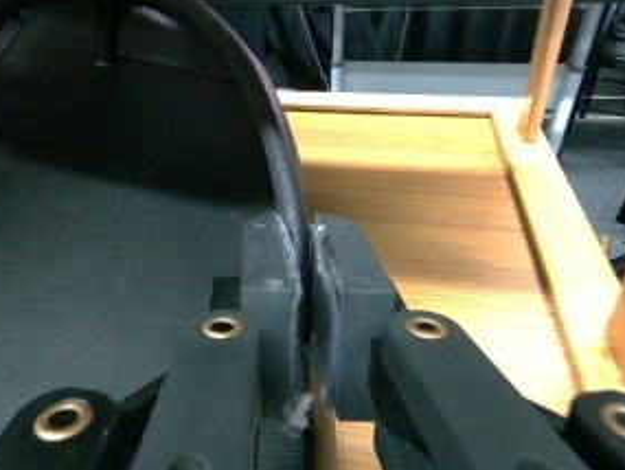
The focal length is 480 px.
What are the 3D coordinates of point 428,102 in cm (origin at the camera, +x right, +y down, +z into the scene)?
(6.5, -7.5, 27.7)

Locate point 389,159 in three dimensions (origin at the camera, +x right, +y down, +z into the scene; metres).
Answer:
(0.036, -0.036, 0.231)

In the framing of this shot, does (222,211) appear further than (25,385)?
Yes

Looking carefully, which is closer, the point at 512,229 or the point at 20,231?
the point at 20,231

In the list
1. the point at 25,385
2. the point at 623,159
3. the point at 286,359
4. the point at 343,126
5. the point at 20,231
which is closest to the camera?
the point at 286,359

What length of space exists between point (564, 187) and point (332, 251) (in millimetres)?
147

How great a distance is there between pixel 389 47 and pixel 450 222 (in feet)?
6.354

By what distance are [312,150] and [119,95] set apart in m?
0.098

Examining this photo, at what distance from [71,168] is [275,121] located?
8.8 cm

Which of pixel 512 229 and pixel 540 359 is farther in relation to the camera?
pixel 512 229

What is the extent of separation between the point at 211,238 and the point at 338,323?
0.080 meters

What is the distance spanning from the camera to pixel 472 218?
19.2cm

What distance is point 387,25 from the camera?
76.67 inches

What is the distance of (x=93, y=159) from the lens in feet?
0.541

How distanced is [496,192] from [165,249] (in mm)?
136

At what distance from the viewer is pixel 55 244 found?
149mm

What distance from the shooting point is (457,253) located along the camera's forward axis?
17.4cm

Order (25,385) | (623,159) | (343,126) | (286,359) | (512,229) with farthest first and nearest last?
(623,159), (343,126), (512,229), (25,385), (286,359)

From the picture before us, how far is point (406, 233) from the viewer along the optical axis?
0.184 metres

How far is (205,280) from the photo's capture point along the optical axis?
0.139 m

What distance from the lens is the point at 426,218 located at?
19.1 centimetres

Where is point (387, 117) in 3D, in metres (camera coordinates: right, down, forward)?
(0.040, -0.065, 0.268)

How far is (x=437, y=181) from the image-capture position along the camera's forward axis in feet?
0.702
